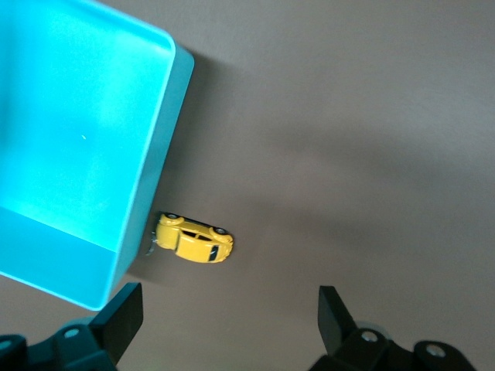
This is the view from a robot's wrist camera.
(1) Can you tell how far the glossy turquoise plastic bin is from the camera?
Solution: The camera is 367mm from the glossy turquoise plastic bin.
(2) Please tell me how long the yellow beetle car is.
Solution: Estimated 106mm.
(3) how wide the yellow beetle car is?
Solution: roughly 52mm
